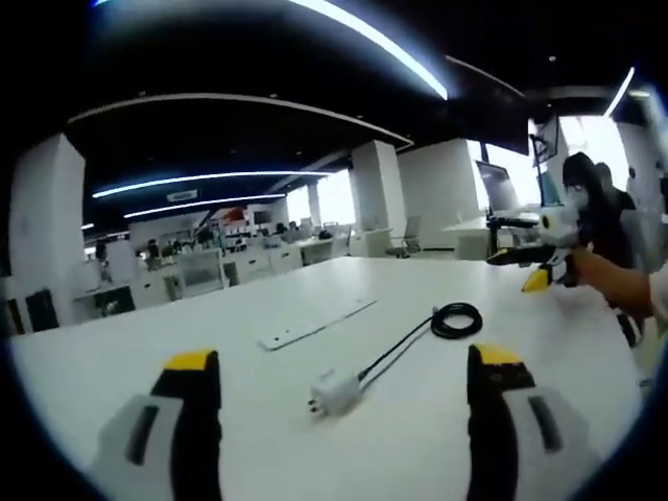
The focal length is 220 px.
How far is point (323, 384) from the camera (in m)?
0.202
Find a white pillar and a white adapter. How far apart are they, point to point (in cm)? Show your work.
White pillar: at (374, 176), depth ≈ 429.6 cm
White adapter: at (335, 391), depth ≈ 19.6 cm
Offset across the image ≈ 177.9 cm
Depth offset = 429.6 - 19.6 = 410.0 cm
Straight-line distance = √(offset across the image² + depth offset²) = √(177.9² + 410.0²) = 446.9 cm
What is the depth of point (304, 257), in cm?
292.5
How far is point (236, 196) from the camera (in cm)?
569.6
